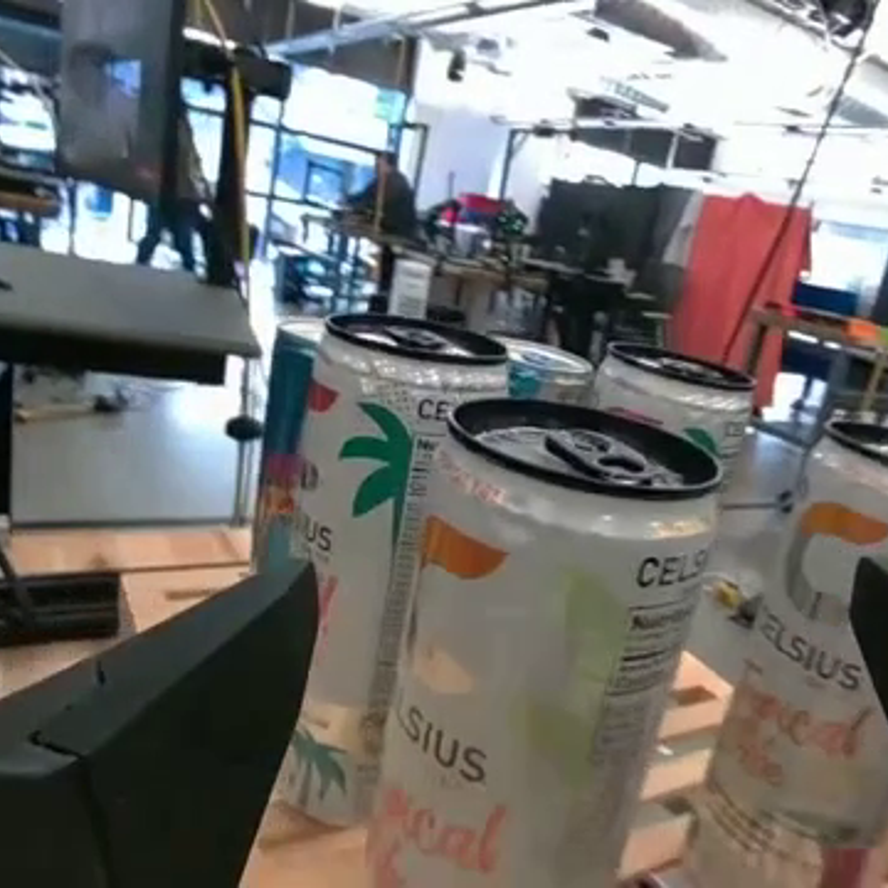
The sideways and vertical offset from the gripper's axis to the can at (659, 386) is 0.04 meters to the right and 0.02 meters down.
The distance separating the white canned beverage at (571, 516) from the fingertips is 0.03 meters.
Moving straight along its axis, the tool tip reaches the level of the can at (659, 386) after 0.17 meters.
